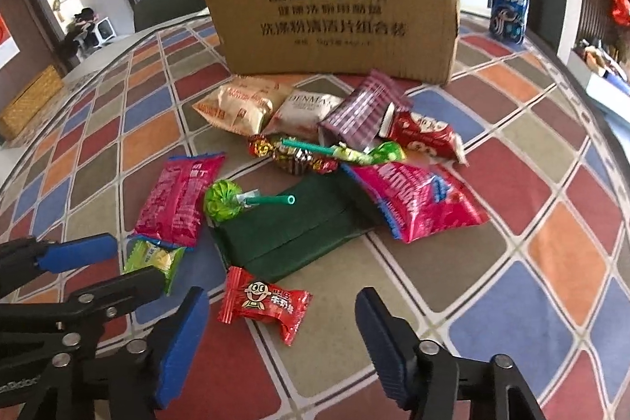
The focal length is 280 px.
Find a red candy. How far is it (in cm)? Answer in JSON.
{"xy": [264, 304], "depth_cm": 11.8}
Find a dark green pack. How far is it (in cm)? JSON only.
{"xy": [290, 230], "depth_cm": 14.7}
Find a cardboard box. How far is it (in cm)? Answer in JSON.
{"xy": [332, 2], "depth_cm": 17.9}
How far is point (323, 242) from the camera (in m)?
0.142
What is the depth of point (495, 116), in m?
0.180
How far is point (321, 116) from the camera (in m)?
0.174
